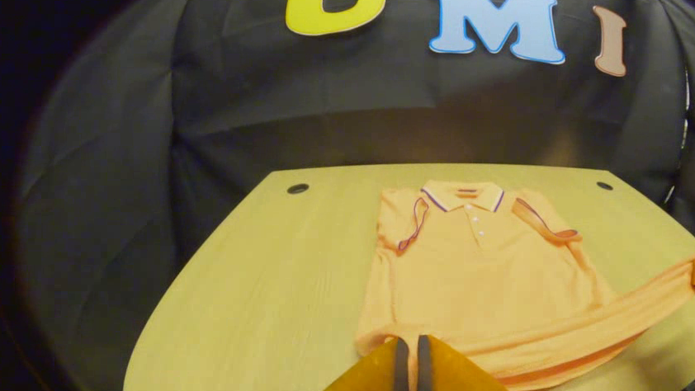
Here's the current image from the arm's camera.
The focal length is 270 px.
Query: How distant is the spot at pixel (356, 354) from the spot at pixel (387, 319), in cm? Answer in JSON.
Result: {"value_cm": 6.5}
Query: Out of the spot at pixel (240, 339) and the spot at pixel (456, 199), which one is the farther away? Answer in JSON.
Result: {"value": "spot at pixel (456, 199)"}
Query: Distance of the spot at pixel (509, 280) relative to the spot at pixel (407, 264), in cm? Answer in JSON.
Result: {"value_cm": 15.5}
